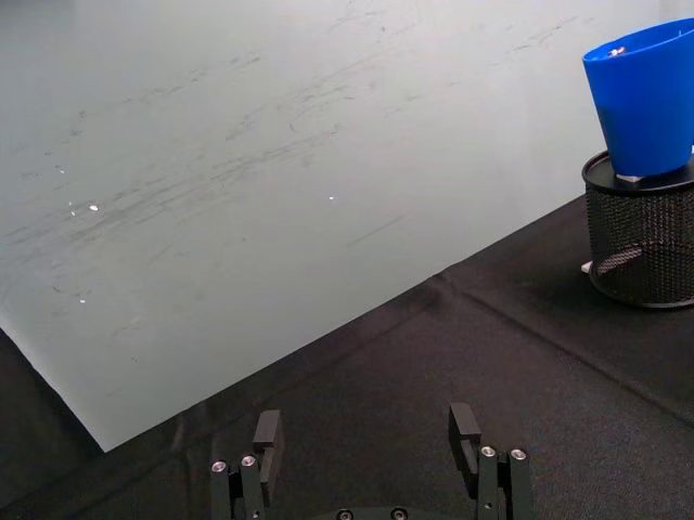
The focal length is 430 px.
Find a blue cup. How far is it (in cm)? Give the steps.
Location: (640, 98)
Opposite edges: (635, 31), (675, 170)
Apparent span = sqrt((675 - 635)^2 + (170 - 31)^2) = 145 px
Physical span: about 9.4 cm
Distance from the camera = focal length * physical span / apparent span = 430 * 9.4 / 145 = 27.9 cm
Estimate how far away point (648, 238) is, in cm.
28.6
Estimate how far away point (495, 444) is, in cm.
26.3
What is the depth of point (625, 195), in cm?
28.4
